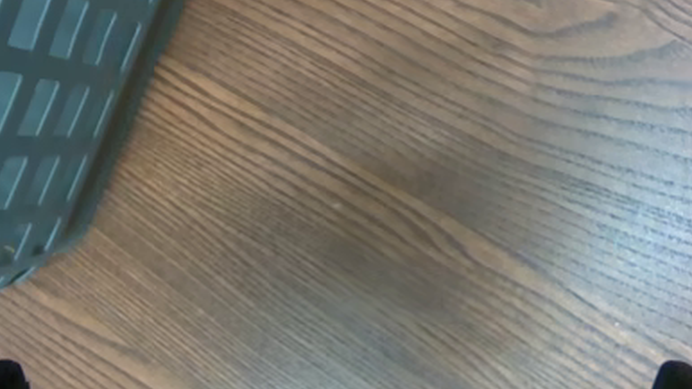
### I need to know if pixel [533, 291] is closer than 600 mm to the camera.
yes

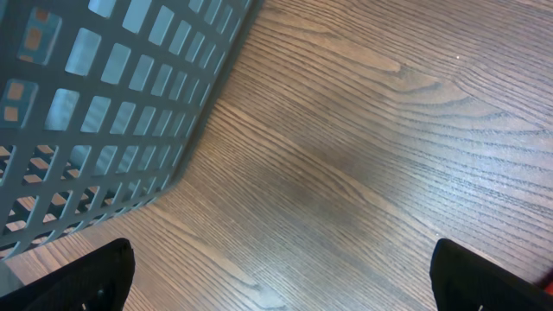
### I need to know if pixel [96, 217] is closer than 500 mm to the camera.
yes

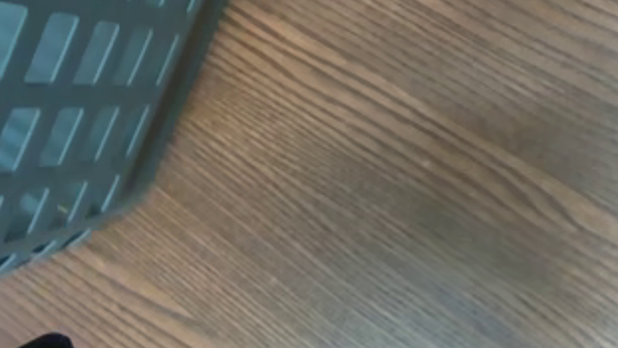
### I need to know if pixel [527, 303] is closer than 150 mm to the camera.
no

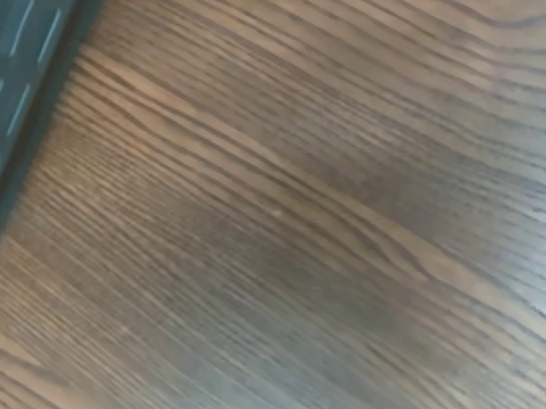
### I need to know if pixel [84, 126] is closer than 600 mm to the camera.
yes

